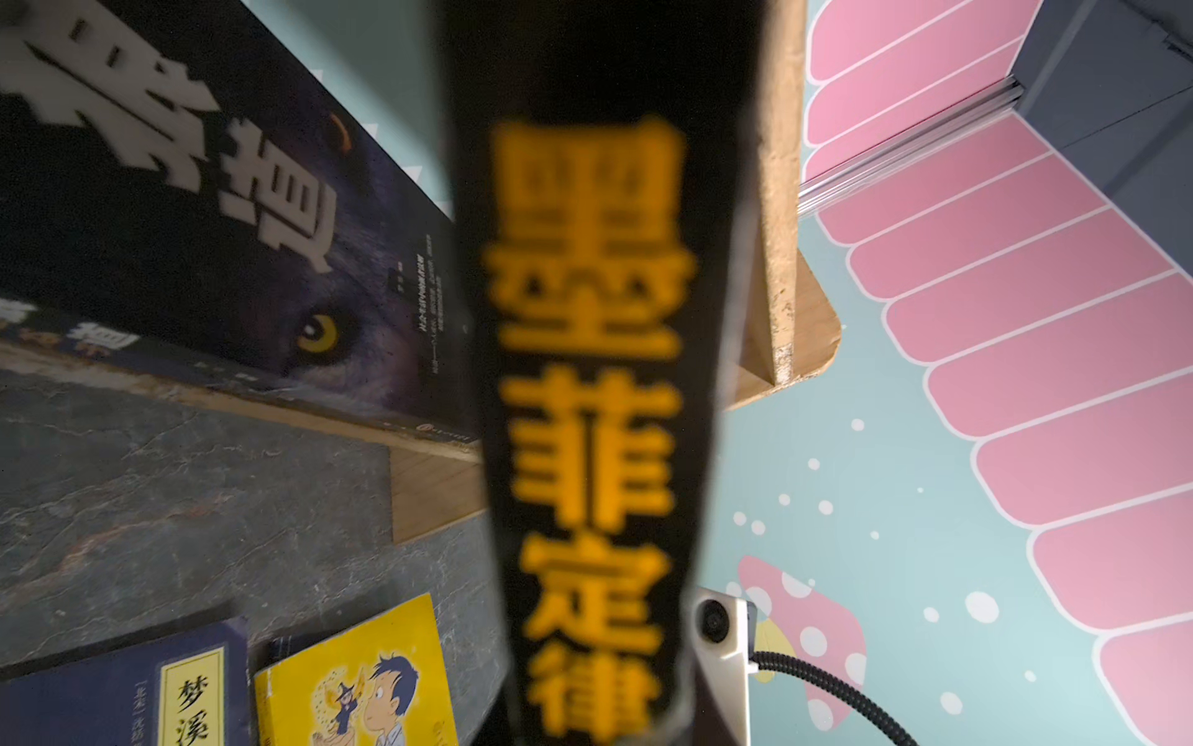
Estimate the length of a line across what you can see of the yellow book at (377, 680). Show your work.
True span ≈ 14.9 cm
Endpoints: (256, 701), (445, 669)
Span in pixels = √((445 − 256)² + (701 − 669)²) = 192 px
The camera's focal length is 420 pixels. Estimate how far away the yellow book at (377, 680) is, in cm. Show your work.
Depth = focal length × true span ÷ span in pixels = 420 × 14.9 ÷ 192 = 32.6 cm
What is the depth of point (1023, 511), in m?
0.51
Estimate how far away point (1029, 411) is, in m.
0.53
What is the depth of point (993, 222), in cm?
60.9
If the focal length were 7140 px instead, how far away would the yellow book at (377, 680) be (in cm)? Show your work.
Depth = focal length × true span ÷ span in pixels = 7140 × 14.9 ÷ 192 = 554.1 cm
